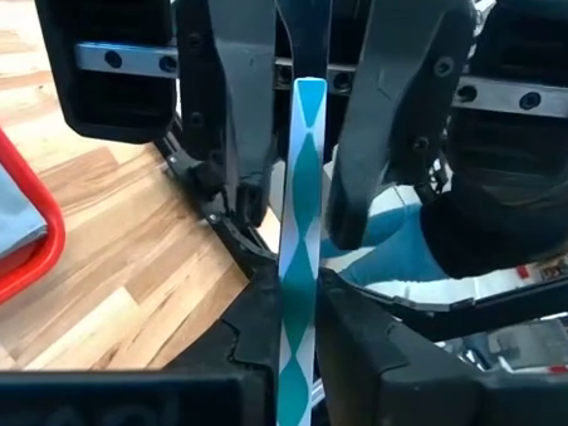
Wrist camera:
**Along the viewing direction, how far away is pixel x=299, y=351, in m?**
Around 0.098 meters.

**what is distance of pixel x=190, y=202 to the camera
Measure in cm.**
Around 65.1 centimeters.

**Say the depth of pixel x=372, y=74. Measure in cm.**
Around 11.7 centimeters.

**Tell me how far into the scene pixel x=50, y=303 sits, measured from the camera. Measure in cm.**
Around 41.0 centimeters.

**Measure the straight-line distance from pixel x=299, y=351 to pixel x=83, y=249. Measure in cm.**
Around 43.9 centimeters.

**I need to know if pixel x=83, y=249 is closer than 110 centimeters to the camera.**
Yes.

